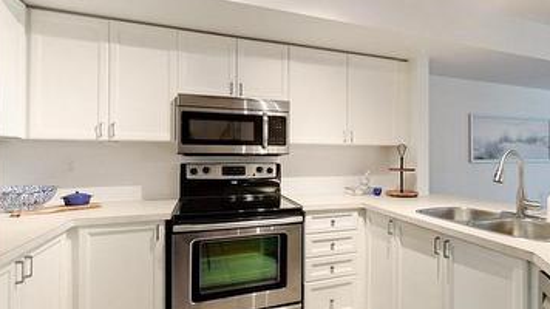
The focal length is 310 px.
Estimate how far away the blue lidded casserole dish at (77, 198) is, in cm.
189.6
